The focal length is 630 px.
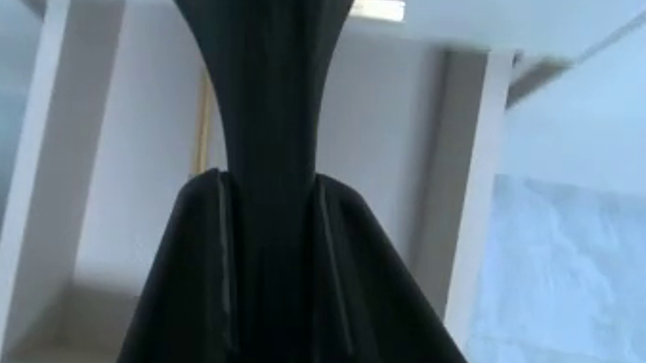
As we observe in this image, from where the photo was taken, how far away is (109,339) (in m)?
0.592

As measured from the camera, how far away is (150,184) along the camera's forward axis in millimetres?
618

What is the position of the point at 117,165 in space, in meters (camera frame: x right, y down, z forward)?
(-0.205, -0.016, 0.604)

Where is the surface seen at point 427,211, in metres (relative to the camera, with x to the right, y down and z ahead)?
(0.097, 0.030, 0.621)

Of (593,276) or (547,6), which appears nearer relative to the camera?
(547,6)

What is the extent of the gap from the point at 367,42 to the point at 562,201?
0.523m

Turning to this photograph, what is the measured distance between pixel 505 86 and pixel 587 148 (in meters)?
0.285

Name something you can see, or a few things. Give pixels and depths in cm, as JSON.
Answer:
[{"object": "drawer", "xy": [39, 174], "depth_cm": 46.7}]

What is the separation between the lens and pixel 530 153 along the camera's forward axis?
828mm

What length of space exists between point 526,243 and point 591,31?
2.147 feet

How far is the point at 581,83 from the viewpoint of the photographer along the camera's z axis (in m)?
0.521

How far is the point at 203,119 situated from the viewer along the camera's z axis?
2.036 ft

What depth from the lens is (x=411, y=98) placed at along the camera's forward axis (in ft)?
2.137

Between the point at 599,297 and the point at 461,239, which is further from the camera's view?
the point at 599,297

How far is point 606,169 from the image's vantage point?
86.5 centimetres

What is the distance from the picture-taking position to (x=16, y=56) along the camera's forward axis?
24.70 inches

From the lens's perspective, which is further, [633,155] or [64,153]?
[633,155]

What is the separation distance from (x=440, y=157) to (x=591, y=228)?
0.521 meters
